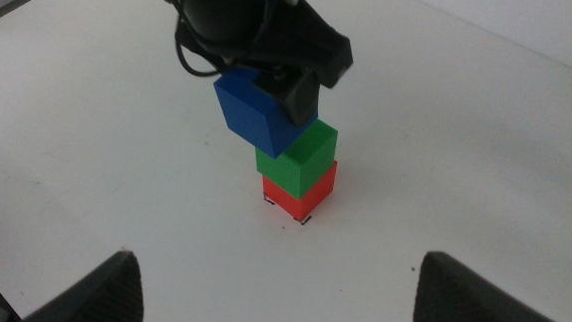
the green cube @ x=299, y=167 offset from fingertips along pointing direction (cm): 24
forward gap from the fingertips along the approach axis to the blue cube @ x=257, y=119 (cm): 20
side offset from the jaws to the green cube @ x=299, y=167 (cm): right 3
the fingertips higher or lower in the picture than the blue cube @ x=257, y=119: lower
